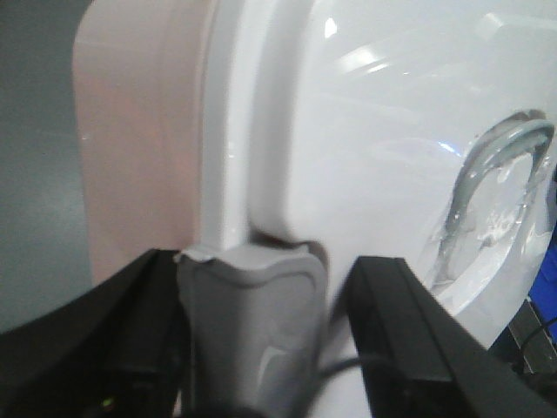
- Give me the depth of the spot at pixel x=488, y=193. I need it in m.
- 0.206 metres.
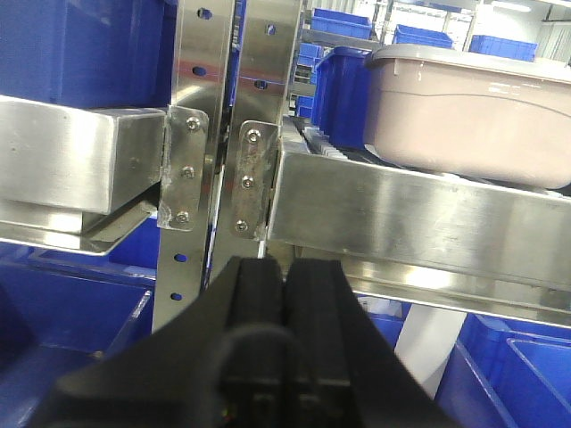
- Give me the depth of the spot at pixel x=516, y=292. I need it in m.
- 0.341 metres.
